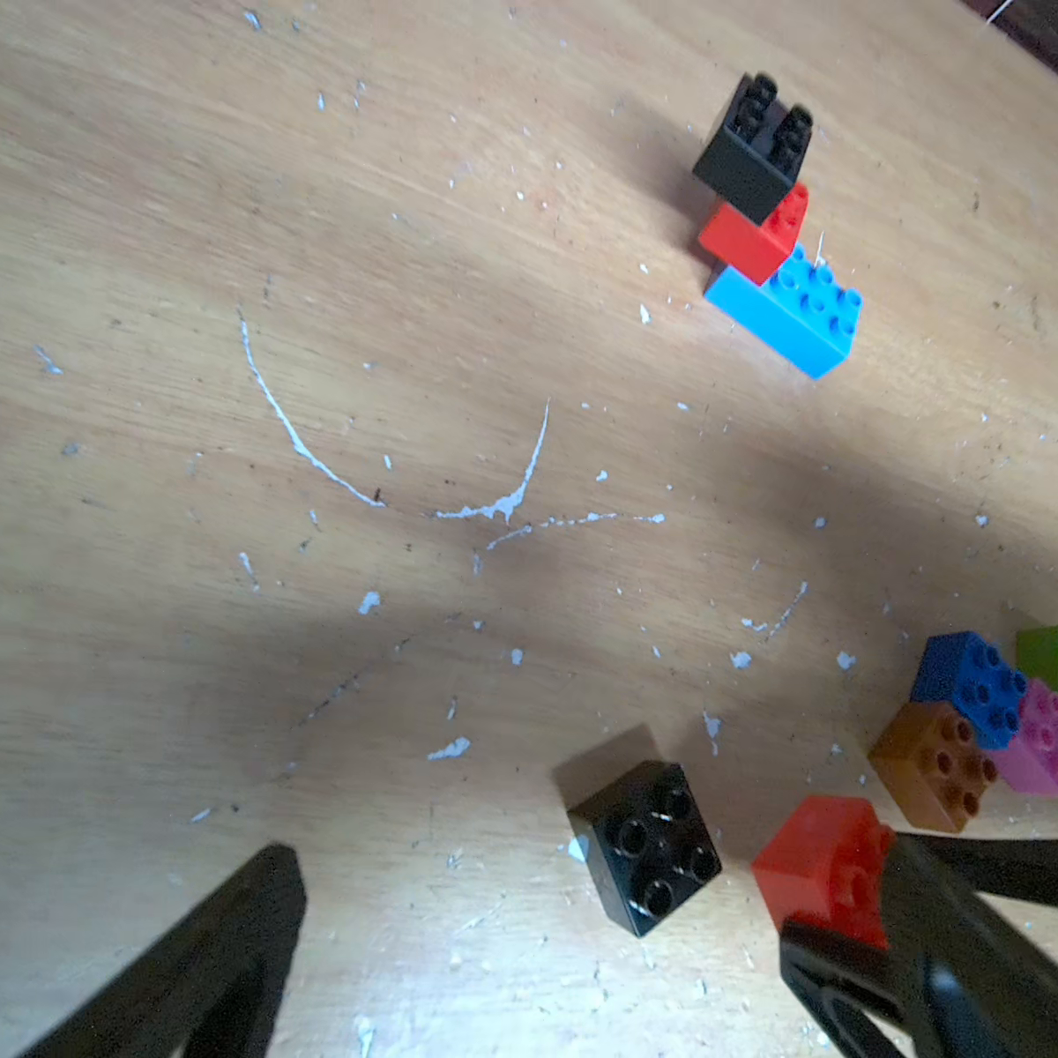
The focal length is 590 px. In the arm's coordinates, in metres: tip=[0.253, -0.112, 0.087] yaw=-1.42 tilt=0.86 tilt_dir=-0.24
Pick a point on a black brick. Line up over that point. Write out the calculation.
Black brick: at (754, 148)
Going straight down, the gripper lands at: (457, 813)
Gap right in the image ~ 0.076 m
Gap up in the image ~ 0.200 m
Image right, in the arm's axes = (cos(yaw), sin(yaw)) = (cos(-1.42), sin(-1.42)) = (0.150, -0.989)
Image up, in the arm's axes = (-sin(yaw), cos(yaw)) = (0.989, 0.150)
Move = gap right * image right + gap up * image up = 0.076 * (0.150, -0.989) + 0.200 * (0.989, 0.150) = (0.209, -0.045) m
Target = tip + move = (0.253, -0.112) + (0.209, -0.045) = (0.462, -0.157) m
Distance to move = sqrt(0.209**2 + (-0.045)**2) = 0.214 m
Lined up before the move (within 0.02 m)? 0.214 >= 0.02, so no
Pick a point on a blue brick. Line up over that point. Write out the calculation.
Blue brick: at (972, 681)
Going straight down, the gripper lands at: (457, 813)
Gap right in the image ~ 0.191 m
Gap up in the image ~ 0.039 m
Image right, in the arm's axes = (cos(yaw), sin(yaw)) = (cos(-1.42), sin(-1.42)) = (0.150, -0.989)
Image up, in the arm's axes = (-sin(yaw), cos(yaw)) = (0.989, 0.150)
Move = gap right * image right + gap up * image up = 0.191 * (0.150, -0.989) + 0.039 * (0.989, 0.150) = (0.067, -0.183) m
Target = tip + move = (0.253, -0.112) + (0.067, -0.183) = (0.320, -0.295) m
Distance to move = sqrt(0.067**2 + (-0.183)**2) = 0.195 m
Lined up before the move (within 0.02 m)? 0.195 >= 0.02, so no
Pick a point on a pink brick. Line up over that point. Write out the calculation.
Pink brick: at (1044, 743)
Going straight down, the gripper lands at: (457, 813)
Gap right in the image ~ 0.227 m
Gap up in the image ~ 0.017 m
Image right, in the arm's axes = (cos(yaw), sin(yaw)) = (cos(-1.42), sin(-1.42)) = (0.150, -0.989)
Image up, in the arm's axes = (-sin(yaw), cos(yaw)) = (0.989, 0.150)
Move = gap right * image right + gap up * image up = 0.227 * (0.150, -0.989) + 0.017 * (0.989, 0.150) = (0.051, -0.222) m
Target = tip + move = (0.253, -0.112) + (0.051, -0.222) = (0.304, -0.334) m
Distance to move = sqrt(0.051**2 + (-0.222)**2) = 0.228 m
Lined up before the move (within 0.02 m)? 0.228 >= 0.02, so no
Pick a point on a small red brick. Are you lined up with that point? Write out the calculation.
Small red brick: at (754, 232)
Going straight down, the gripper lands at: (457, 813)
Gap right in the image ~ 0.091 m
Gap up in the image ~ 0.189 m
Image right, in the arm's axes = (cos(yaw), sin(yaw)) = (cos(-1.42), sin(-1.42)) = (0.150, -0.989)
Image up, in the arm's axes = (-sin(yaw), cos(yaw)) = (0.989, 0.150)
Move = gap right * image right + gap up * image up = 0.091 * (0.150, -0.989) + 0.189 * (0.989, 0.150) = (0.201, -0.062) m
Target = tip + move = (0.253, -0.112) + (0.201, -0.062) = (0.454, -0.174) m
Distance to move = sqrt(0.201**2 + (-0.062)**2) = 0.210 m
Lined up (within 0.02 m)? 0.210 >= 0.02, so no
